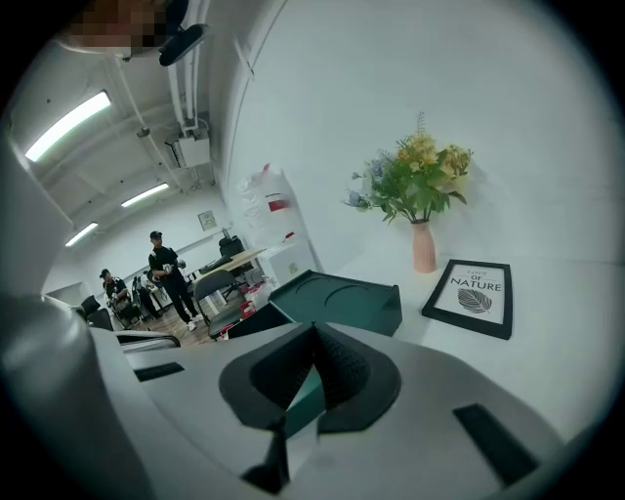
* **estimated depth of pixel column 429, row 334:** 0.18 m
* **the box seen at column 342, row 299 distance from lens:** 0.25 m
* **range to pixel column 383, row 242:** 0.52 m
